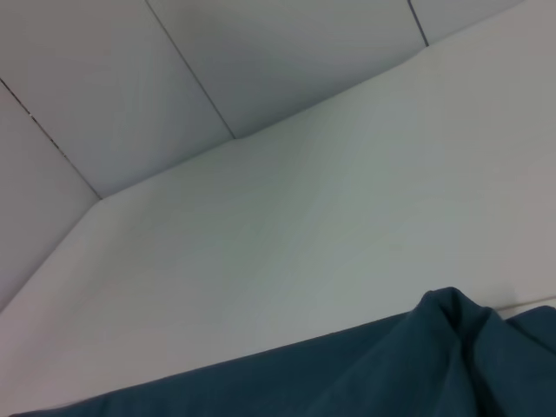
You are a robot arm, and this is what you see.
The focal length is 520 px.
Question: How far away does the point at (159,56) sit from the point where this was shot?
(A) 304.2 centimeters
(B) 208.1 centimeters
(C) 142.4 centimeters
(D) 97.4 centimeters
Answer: D

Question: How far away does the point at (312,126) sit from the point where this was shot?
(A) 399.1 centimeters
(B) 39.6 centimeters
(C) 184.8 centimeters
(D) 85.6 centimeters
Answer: D

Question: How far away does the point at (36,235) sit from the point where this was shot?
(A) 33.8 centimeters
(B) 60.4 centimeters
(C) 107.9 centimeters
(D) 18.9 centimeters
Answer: C

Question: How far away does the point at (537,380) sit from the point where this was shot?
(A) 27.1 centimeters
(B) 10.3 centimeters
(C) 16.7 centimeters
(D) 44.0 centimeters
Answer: A

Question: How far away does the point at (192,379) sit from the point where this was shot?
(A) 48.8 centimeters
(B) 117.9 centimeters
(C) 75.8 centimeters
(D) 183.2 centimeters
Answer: A

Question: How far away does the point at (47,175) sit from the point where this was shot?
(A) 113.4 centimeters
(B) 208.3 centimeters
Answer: A

